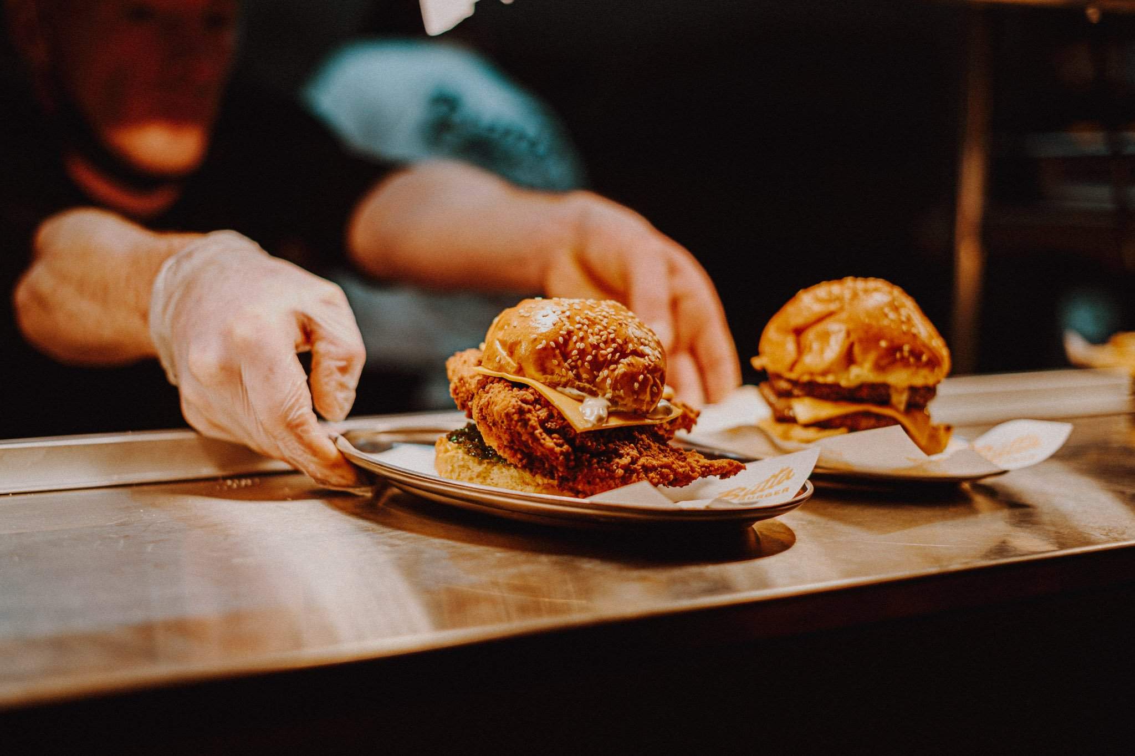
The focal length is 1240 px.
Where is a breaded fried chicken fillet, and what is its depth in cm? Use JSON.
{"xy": [570, 447], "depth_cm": 63.3}
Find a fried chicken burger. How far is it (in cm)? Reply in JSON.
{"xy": [569, 405], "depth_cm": 63.6}
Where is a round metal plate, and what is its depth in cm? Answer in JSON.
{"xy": [557, 503], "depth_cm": 60.8}
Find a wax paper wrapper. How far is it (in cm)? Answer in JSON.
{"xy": [646, 495], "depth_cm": 60.5}
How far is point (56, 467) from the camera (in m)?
0.73
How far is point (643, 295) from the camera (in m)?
1.02
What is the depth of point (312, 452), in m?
0.70
